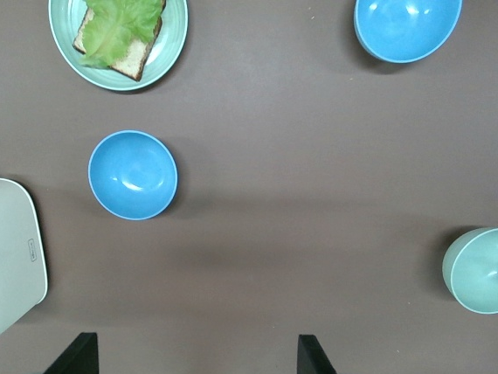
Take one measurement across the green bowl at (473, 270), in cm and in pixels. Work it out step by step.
True size ≈ 12.5 cm
Edge pixels: (470, 232), (470, 310)
Apparent size = 310 − 232 = 78 px
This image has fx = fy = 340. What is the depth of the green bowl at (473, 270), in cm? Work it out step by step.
Depth = focal length × true size / apparent size = 340 × 12.5 / 78 = 54.5 cm
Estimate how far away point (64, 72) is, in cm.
52.4
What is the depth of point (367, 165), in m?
0.541
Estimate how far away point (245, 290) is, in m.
0.601
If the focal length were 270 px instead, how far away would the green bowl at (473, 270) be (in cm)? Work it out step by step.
Depth = focal length × true size / apparent size = 270 × 12.5 / 78 = 43.3 cm
